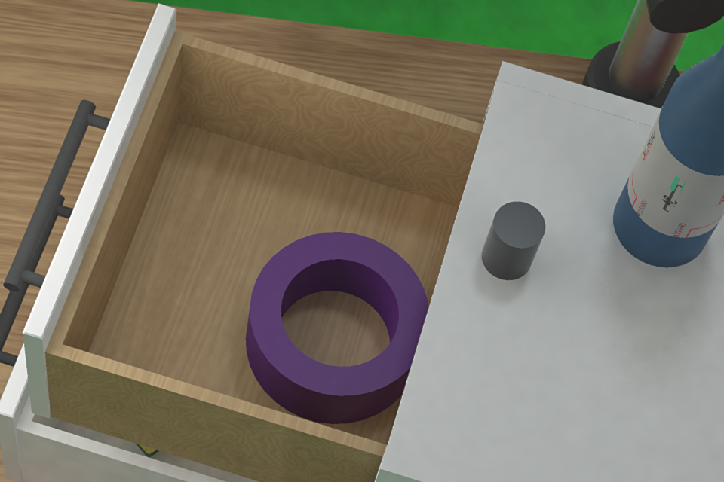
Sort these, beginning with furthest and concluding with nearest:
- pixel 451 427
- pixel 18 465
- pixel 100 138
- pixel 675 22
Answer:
pixel 100 138 → pixel 675 22 → pixel 18 465 → pixel 451 427

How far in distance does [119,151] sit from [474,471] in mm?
298

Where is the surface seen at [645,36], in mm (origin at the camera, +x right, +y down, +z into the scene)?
(215, -156, 1468)

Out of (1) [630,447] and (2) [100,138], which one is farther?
(2) [100,138]

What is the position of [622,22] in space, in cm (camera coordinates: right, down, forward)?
(35.3, -29.7, 262.0)

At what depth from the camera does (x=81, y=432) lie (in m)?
1.38

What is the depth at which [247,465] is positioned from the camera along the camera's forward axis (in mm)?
1214

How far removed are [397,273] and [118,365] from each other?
0.21 metres

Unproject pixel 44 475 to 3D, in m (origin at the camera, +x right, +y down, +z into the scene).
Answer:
(-0.220, 0.163, 1.340)

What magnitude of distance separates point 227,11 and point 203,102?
126.8cm

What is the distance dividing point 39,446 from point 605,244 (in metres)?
0.41

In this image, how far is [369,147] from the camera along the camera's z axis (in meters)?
1.30

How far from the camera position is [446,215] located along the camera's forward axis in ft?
4.37

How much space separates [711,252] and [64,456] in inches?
17.72

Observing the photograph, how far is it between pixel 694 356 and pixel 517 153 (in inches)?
6.57

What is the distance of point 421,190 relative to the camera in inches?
52.39

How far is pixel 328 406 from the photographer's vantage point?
48.30 inches

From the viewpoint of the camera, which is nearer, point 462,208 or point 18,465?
point 462,208

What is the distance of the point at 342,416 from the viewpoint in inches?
48.87

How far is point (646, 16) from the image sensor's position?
4.757 ft

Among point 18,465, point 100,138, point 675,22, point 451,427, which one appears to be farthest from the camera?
point 100,138

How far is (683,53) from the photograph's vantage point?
2608mm

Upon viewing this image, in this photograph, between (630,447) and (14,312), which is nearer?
(630,447)
